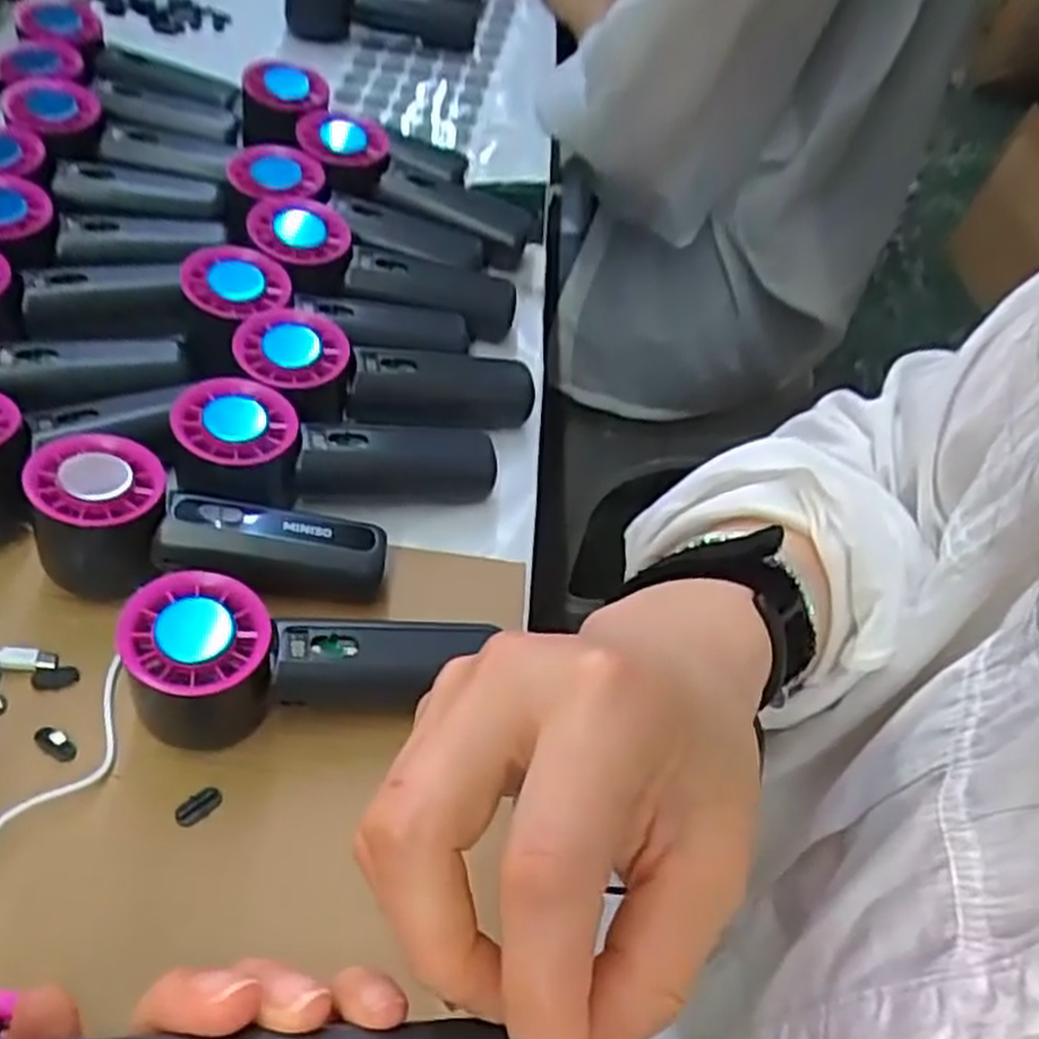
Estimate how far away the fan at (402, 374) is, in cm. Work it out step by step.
Edges: (232, 345), (529, 418)
Actual size ~ 16.3 cm
Size in pixels = sqrt((529 - 232)**2 + (418 - 345)**2) = 306 px
Focal length ~ 870 px
Distance from the camera = focal length * actual size / size in pixels = 870 * 16.3 / 306 = 46.3 cm
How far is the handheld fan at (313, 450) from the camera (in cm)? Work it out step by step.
Edges: (170, 429), (495, 480)
Actual size ~ 16.5 cm
Size in pixels = sqrt((495 - 170)**2 + (480 - 429)**2) = 329 px
Distance from the camera = focal length * actual size / size in pixels = 870 * 16.5 / 329 = 43.6 cm
